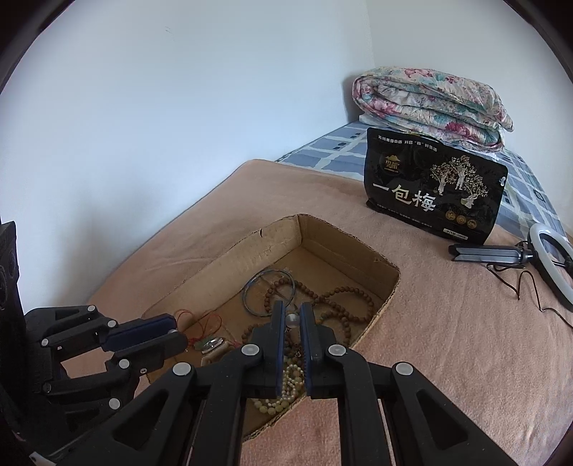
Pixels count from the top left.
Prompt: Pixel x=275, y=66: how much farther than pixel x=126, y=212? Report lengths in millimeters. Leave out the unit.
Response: 123

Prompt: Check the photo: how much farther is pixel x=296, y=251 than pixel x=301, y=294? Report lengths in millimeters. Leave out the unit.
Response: 54

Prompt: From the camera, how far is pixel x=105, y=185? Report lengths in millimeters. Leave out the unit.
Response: 303

